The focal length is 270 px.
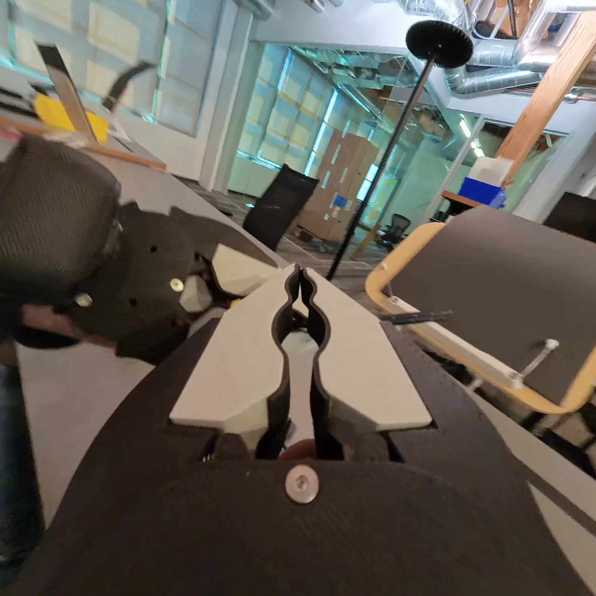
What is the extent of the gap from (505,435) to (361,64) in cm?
530.7

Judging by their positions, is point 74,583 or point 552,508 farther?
point 552,508

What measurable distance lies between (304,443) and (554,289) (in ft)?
1.520

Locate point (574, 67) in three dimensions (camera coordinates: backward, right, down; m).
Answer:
(-1.960, 2.015, -1.681)

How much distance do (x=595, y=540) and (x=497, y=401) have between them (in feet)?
7.154

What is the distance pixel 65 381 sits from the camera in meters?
0.321

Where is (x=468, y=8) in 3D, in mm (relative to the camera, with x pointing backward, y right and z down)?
(-2669, 1690, -2865)

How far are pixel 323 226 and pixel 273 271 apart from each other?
4.129m

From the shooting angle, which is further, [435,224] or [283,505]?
[435,224]

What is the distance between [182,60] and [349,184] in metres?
3.140

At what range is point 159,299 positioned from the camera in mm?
150

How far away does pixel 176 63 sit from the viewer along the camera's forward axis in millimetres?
4064

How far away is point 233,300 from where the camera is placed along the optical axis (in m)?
0.185

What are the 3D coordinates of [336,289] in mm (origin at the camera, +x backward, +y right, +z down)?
(-112, 16, -3)

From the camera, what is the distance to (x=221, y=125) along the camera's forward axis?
465.4 centimetres

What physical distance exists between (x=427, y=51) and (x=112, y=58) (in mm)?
4143

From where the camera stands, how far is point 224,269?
6.60 inches

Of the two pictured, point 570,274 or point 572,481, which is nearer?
point 570,274

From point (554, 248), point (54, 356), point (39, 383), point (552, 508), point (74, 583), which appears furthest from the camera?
point (554, 248)

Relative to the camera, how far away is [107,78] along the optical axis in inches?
145.47

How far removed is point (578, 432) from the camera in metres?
2.205

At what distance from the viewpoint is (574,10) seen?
5.944 feet

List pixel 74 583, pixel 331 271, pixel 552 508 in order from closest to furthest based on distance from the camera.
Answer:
pixel 74 583 < pixel 552 508 < pixel 331 271
